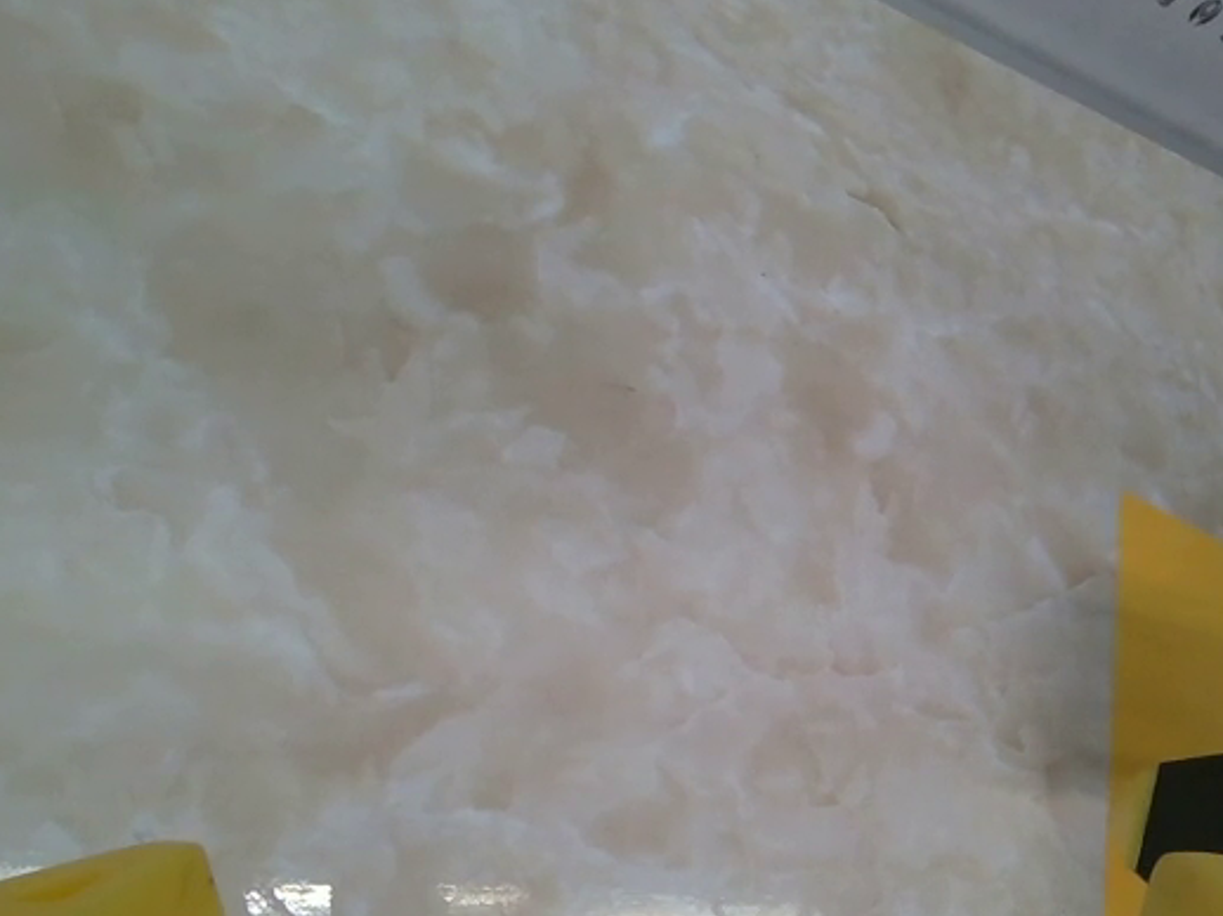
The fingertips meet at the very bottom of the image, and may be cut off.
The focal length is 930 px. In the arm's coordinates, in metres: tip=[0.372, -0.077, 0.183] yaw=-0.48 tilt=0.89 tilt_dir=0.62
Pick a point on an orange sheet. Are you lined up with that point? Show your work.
Orange sheet: pixel (1221, 666)
Going straight down, the gripper lands at: (355, 867)
Offset right in the image ≈ 0.354 m
Offset up in the image ≈ 0.083 m
Image right, in the arm's axes = (cos(yaw), sin(yaw)) = (cos(-0.48), sin(-0.48)) = (0.887, -0.462)
Image up, in the arm's axes = (-sin(yaw), cos(yaw)) = (0.462, 0.887)
Move = offset right * image right + offset up * image up = 0.354 * (0.887, -0.462) + 0.083 * (0.462, 0.887) = (0.352, -0.090) m
New position = tip + move = (0.372, -0.077) + (0.352, -0.090) = (0.724, -0.167) m
Distance to move = sqrt(0.352^2 + (-0.090)^2) = 0.363 m
Lined up (within 0.02 m)? 0.363 >= 0.02, so no
